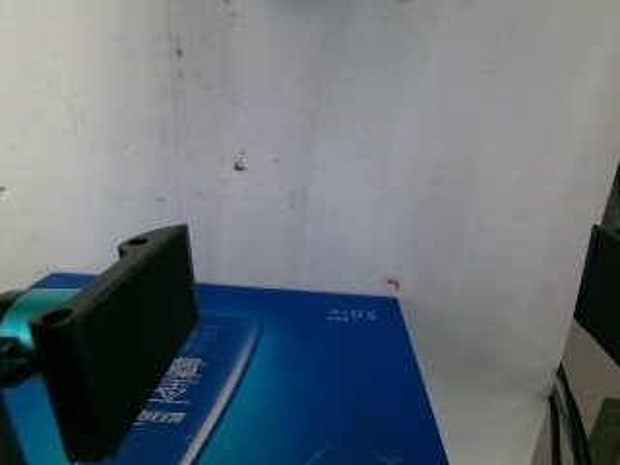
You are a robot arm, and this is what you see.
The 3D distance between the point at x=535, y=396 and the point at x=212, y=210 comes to 11.7 inches.
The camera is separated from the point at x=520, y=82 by 10.0 inches.
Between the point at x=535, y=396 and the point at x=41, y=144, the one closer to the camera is the point at x=41, y=144.
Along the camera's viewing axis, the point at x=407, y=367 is 8.9 inches out.
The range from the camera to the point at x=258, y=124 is 10.6 inches.
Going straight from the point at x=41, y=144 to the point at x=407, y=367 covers 10.3 inches.
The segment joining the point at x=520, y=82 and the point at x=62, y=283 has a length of 12.8 inches.
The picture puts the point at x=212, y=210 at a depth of 11.4 inches.
